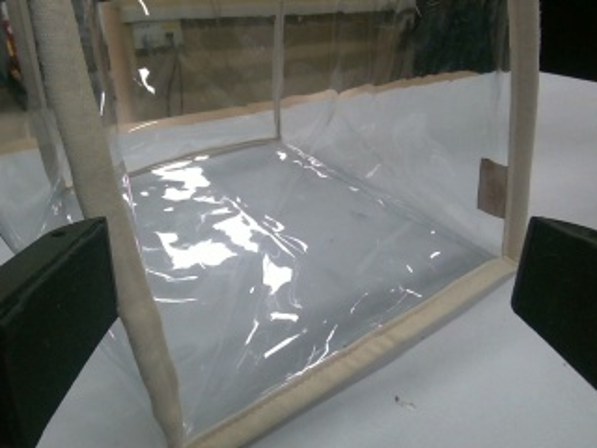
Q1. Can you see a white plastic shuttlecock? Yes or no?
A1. No

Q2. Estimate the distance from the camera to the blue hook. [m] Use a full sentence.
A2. No blue hook in view, so I can't say.

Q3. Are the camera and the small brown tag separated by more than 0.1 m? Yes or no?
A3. Yes

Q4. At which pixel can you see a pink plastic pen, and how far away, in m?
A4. I'd need a view that shows the pink plastic pen, and this one doesn't.

